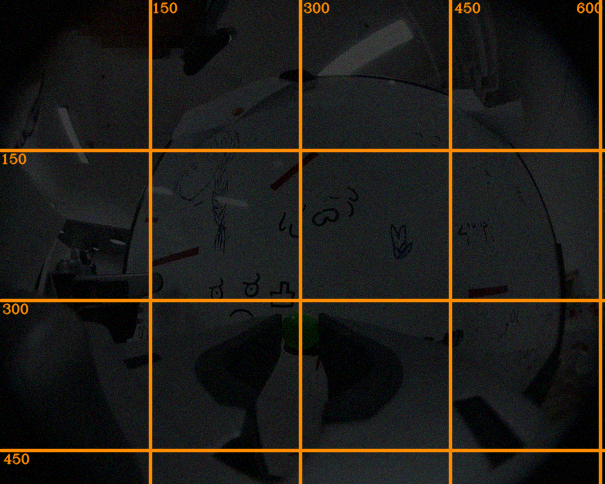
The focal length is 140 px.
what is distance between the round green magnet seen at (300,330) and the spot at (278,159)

20.5 cm

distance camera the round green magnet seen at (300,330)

9.9 cm

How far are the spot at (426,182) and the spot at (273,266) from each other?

21.5 cm

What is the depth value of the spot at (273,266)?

14.2 cm

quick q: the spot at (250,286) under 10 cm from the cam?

nope

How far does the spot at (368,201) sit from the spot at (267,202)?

11.5 cm

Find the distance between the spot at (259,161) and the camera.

18.7 cm

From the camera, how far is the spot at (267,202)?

16.4 cm

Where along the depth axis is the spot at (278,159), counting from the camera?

18.3 cm

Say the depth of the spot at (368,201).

14.6 cm

